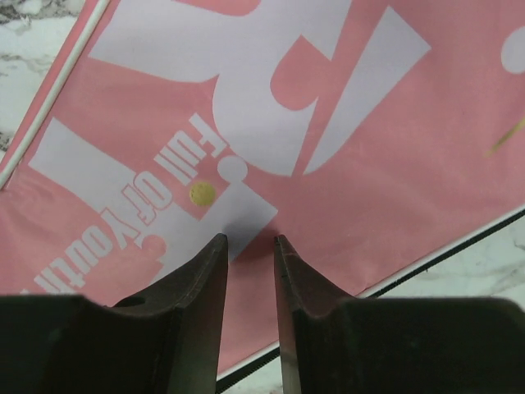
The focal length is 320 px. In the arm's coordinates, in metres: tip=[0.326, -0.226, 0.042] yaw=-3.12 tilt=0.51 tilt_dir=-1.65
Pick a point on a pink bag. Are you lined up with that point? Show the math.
Pink bag: pixel (334, 125)
Where the gripper would land: (250, 231)
Error right in the image ≈ 0.039 m
Error up in the image ≈ 0.050 m
Image right, in the arm's axes = (cos(yaw), sin(yaw)) = (cos(-3.12), sin(-3.12)) = (-1.000, -0.022)
Image up, in the arm's axes = (-sin(yaw), cos(yaw)) = (0.022, -1.000)
Move = error right × image right + error up × image up = 0.039 × (-1.000, -0.022) + 0.050 × (0.022, -1.000) = (-0.038, -0.051) m
Goal = tip + move = (0.326, -0.226) + (-0.038, -0.051) = (0.288, -0.277) m
Distance to move = √((-0.038)² + (-0.051)²) = 0.064 m
Lined up (within 0.02 m)? 0.064 ≥ 0.02, so no
